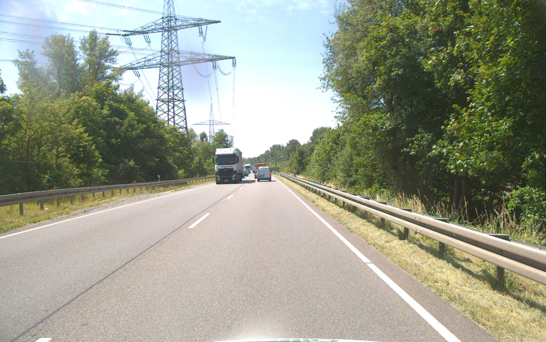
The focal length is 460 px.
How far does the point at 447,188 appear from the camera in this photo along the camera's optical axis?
2659 centimetres

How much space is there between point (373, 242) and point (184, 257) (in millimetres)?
3900

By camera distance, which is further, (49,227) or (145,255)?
(49,227)

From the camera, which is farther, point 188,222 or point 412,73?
point 412,73

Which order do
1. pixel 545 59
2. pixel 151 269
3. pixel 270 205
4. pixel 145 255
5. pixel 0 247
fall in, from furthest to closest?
1. pixel 270 205
2. pixel 545 59
3. pixel 0 247
4. pixel 145 255
5. pixel 151 269

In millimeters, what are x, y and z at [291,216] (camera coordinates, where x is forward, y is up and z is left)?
(14938, -1499, -450)

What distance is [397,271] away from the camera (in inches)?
275

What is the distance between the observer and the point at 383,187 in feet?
83.3

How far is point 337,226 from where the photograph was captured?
12.6 meters

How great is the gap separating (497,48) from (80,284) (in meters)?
9.82

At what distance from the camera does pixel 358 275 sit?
666 cm

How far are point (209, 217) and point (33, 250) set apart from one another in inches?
248

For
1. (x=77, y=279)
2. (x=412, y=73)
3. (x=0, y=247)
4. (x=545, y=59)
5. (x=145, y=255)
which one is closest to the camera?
(x=77, y=279)

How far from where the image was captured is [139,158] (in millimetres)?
51614

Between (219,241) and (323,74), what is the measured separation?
51.0 ft

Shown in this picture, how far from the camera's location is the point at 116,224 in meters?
12.7

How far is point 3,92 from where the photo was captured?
2676 centimetres

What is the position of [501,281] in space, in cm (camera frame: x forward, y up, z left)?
(579, -136, -282)

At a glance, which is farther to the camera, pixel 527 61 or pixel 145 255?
pixel 527 61

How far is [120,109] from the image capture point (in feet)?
163

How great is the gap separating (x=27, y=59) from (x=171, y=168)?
64.9ft

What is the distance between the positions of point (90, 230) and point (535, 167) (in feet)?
36.6

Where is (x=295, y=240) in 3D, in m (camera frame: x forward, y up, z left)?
(9.96, -1.49, -0.40)
